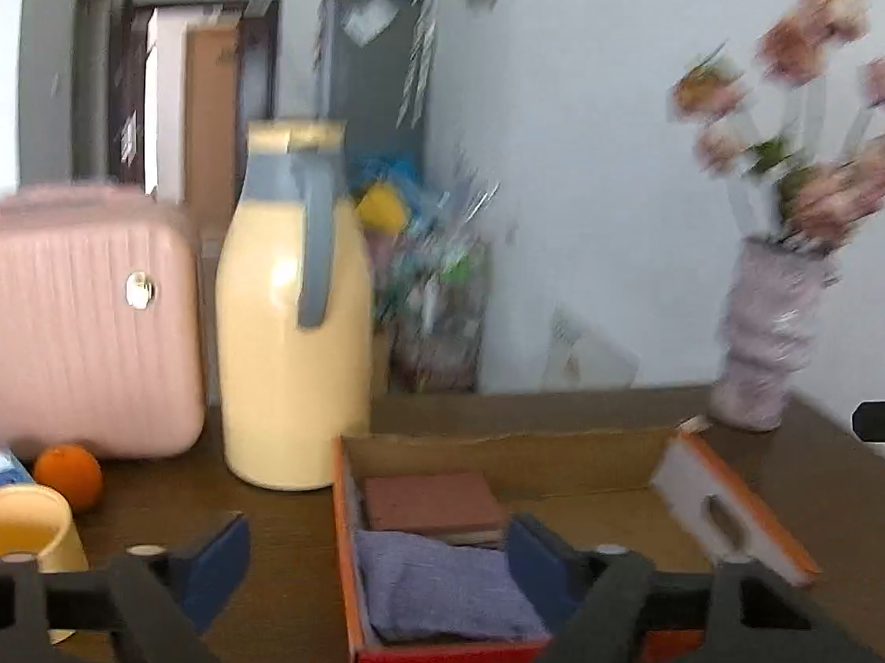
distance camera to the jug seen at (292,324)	46.1 centimeters
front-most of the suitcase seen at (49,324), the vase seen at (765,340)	the suitcase
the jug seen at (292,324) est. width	13.2 centimeters
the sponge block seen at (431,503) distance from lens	46.5 centimeters
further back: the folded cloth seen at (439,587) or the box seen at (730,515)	the box
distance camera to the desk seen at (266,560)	43.9 centimeters
